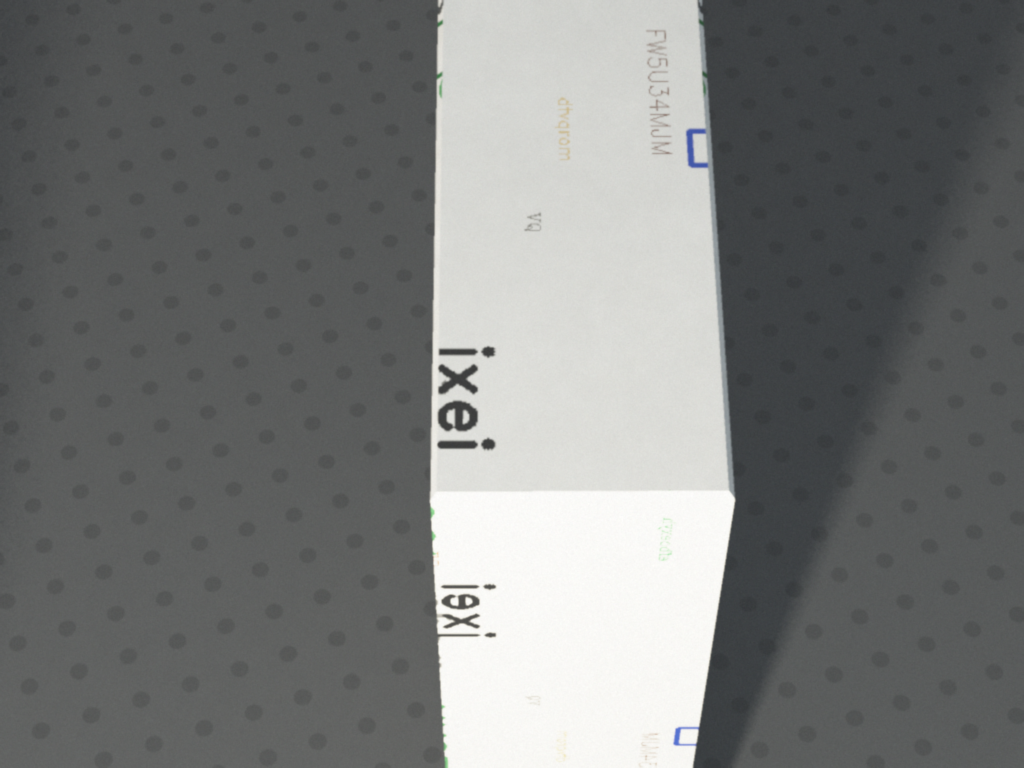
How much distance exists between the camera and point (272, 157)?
56.2cm

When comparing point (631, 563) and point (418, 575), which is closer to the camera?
point (631, 563)

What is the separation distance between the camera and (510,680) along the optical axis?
36.3 cm

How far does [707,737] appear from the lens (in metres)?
0.480

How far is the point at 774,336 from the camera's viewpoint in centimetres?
53.4

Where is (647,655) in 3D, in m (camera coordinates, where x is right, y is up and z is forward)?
(0.021, -0.041, 0.356)

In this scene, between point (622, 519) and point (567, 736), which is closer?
point (622, 519)

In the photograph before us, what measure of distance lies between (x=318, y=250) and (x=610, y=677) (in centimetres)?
20.9

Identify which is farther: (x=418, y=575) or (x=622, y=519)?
(x=418, y=575)

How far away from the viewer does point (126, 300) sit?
539 millimetres

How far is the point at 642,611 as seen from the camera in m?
0.344

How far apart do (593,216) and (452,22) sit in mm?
43

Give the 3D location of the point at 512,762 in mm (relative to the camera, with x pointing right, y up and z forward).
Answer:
(0, -63, 389)

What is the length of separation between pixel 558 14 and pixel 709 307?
0.193 feet

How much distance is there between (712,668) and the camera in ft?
1.602

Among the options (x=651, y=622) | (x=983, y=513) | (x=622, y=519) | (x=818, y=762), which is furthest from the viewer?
(x=983, y=513)

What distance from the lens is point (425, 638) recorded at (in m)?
0.492

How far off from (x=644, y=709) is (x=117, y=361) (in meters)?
0.201

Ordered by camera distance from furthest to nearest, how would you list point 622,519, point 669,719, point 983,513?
point 983,513, point 669,719, point 622,519

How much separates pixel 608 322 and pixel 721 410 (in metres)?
0.021

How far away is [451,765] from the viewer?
0.390 m

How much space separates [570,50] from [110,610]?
0.193 m

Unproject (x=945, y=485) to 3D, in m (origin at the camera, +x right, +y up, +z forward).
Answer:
(0.094, -0.022, 0.513)
